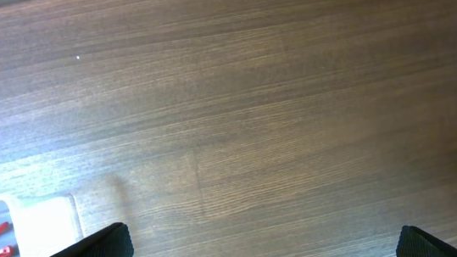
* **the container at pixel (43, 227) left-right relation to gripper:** left
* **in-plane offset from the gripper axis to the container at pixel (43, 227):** 303 mm to the left, 195 mm down
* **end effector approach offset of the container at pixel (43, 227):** 212 mm
